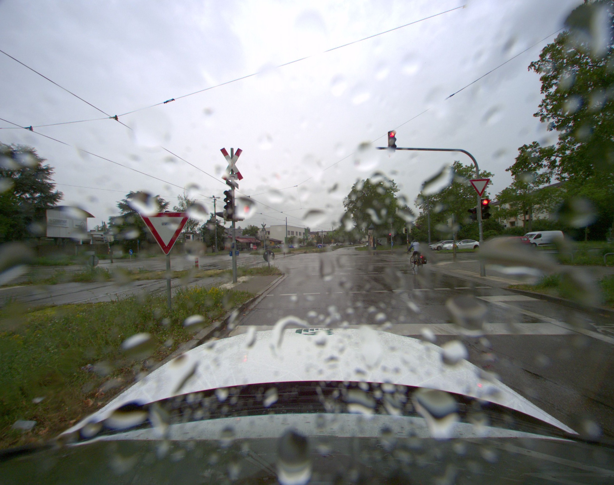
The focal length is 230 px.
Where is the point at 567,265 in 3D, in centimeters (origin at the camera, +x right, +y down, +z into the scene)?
(1160, 109, 1039)

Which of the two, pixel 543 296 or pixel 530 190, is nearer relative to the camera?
pixel 543 296

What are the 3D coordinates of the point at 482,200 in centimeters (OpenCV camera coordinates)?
(2810, -650, 3766)

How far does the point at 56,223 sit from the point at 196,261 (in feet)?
153

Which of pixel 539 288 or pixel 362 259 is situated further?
pixel 362 259

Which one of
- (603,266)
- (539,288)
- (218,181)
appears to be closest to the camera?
(218,181)

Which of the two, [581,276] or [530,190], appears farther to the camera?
[530,190]

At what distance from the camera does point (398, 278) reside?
30.8 feet

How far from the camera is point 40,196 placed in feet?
128

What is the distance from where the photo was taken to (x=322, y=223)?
36.1 m

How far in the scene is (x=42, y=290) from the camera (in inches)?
336

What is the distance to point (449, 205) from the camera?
42071mm

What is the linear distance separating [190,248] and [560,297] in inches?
1801

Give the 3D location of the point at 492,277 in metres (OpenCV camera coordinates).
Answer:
(6.95, 1.39, 8.83)

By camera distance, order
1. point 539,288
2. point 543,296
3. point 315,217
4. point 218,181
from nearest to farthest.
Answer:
1. point 218,181
2. point 543,296
3. point 539,288
4. point 315,217

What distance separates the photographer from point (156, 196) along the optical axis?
70359mm

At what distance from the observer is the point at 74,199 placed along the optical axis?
350cm

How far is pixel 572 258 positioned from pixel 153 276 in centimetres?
2005

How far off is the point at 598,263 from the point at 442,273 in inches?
255

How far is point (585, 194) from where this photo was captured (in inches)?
1486

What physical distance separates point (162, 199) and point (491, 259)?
259 ft

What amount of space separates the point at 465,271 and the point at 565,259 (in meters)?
5.59

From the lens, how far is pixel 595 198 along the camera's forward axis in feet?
122
